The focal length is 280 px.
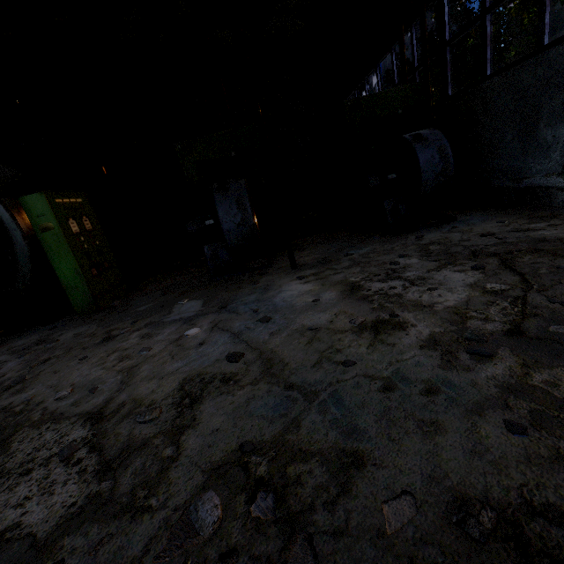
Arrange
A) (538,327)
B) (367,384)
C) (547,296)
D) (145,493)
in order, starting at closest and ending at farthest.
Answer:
(145,493)
(367,384)
(538,327)
(547,296)

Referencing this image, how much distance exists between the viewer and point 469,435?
5.00 feet

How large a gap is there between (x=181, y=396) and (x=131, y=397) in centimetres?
55

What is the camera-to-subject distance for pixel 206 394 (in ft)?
7.91

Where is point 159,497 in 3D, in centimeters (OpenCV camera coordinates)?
(-70, 123, 162)

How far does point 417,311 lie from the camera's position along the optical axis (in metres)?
2.87

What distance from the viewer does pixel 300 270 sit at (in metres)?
5.26

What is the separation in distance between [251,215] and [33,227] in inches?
161

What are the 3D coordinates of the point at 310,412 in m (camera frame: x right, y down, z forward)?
(0.20, 0.90, 1.94)

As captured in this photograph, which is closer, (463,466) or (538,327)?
(463,466)

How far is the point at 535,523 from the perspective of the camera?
1.12 m

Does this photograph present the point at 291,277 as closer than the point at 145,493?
No

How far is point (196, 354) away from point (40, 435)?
1421 millimetres

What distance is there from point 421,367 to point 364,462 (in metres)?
0.89

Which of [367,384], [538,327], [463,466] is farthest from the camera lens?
[538,327]

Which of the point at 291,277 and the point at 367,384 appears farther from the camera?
the point at 291,277

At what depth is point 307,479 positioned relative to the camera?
4.95 feet

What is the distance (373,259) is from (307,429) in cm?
357

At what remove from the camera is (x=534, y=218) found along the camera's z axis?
4.82 meters

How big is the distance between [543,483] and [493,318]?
1508 mm

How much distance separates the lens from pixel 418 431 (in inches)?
63.8

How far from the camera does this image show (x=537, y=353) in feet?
6.43

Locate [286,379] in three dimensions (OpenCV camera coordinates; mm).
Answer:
(40, 809, 2344)
